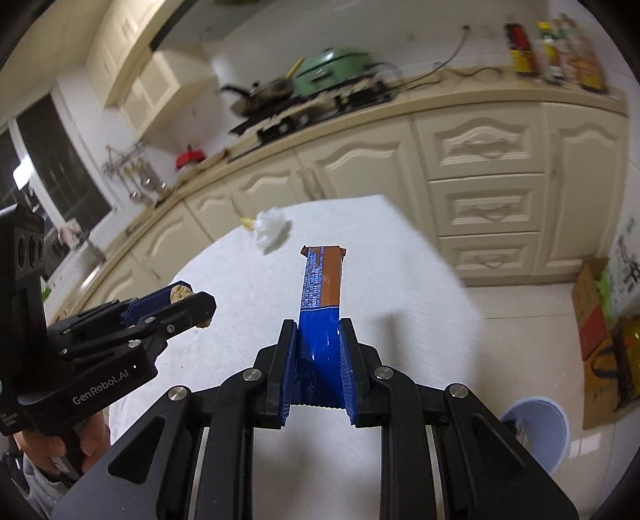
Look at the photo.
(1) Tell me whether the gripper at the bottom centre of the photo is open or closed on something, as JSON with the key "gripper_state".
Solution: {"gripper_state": "closed on something"}
(2) How far into the scene is the blue-brown wrapper seen at 322,296, counting from the camera? Roughly is fine.
Solution: Approximately 13 centimeters.
(3) From where this photo was taken, how far away is point 303,96? Roughly is fine.
Solution: Approximately 74 centimeters.
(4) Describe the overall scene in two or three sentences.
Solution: A gripper holds a blue and brown wrapped packet above a table covered in a white cloth, while a second gripper marked GenrobotAI is held by a hand at the left. Behind the table is a kitchen with cream cabinets, a stove with a green pot and a pan, and some bottles on the counter. A light blue bin and a cardboard box sit on the floor to the right.
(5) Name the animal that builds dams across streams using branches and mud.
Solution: The beaver
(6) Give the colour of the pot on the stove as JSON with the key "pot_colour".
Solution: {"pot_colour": "green"}
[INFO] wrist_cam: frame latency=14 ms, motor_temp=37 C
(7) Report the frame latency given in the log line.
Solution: The frame latency is 14 ms.
